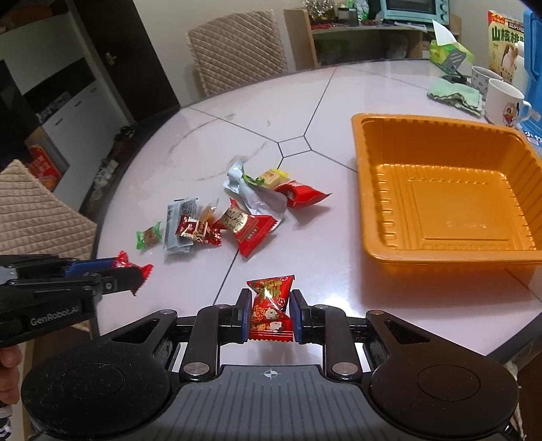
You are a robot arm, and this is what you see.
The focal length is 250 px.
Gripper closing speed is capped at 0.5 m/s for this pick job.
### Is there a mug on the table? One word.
Yes

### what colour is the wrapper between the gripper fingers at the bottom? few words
Red and white

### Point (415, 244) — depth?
0.235 m.

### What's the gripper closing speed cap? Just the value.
0.5 m/s

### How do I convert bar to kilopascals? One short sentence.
Multiply the value in bar by 100 to get kilopascals.

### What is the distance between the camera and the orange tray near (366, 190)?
0.209 m.

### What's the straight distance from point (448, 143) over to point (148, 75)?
3.115 m.

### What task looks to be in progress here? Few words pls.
Picking up wrapped snacks

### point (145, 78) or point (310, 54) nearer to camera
Point (310, 54).

